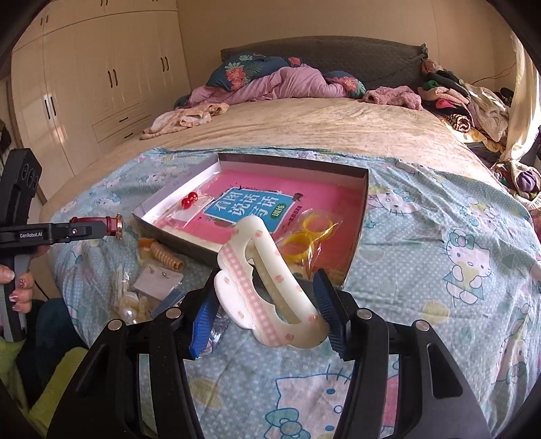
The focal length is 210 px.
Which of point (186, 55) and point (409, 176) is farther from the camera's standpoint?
point (186, 55)

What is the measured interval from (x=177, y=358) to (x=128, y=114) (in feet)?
8.469

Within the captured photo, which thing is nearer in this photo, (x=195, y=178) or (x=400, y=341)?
(x=400, y=341)

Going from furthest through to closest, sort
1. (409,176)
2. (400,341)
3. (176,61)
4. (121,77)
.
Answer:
(176,61)
(121,77)
(409,176)
(400,341)

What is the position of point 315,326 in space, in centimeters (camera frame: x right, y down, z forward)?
(2.1, 4.6, 8.2)

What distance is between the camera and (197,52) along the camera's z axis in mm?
1958

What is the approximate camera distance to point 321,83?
1187 mm

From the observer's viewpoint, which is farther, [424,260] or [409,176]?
[409,176]

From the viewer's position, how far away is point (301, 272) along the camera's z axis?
20.5cm

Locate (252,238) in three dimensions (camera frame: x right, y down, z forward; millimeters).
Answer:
(-8, 9, 107)

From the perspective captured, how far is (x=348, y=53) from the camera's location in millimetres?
1319

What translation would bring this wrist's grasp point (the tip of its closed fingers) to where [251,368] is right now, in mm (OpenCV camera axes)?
(-16, 86, 12)

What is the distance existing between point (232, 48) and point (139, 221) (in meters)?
2.471

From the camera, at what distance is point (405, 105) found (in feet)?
3.204

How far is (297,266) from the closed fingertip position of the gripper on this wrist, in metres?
0.086

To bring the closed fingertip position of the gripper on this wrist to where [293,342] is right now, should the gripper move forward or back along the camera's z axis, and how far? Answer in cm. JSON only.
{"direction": "back", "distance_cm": 5.1}

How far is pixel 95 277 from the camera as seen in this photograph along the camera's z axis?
0.226m

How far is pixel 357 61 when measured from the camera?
1324mm

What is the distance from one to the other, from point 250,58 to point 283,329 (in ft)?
5.585

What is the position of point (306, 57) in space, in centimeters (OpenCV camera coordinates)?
(36.3, -157.1, 149.3)

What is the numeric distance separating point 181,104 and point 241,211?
4.650 ft

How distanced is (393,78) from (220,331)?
209.4 cm

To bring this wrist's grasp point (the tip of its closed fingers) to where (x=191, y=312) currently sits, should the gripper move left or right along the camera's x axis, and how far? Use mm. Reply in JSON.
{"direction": "left", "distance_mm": 32}

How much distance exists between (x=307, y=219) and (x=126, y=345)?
0.218 m

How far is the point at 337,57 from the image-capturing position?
1380mm

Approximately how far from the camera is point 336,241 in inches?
9.11

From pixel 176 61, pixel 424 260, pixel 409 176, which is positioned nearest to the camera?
pixel 424 260
